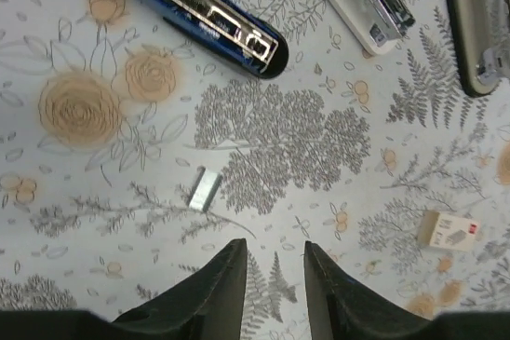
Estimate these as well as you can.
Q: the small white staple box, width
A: 2.9 cm
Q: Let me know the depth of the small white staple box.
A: 31.3 cm
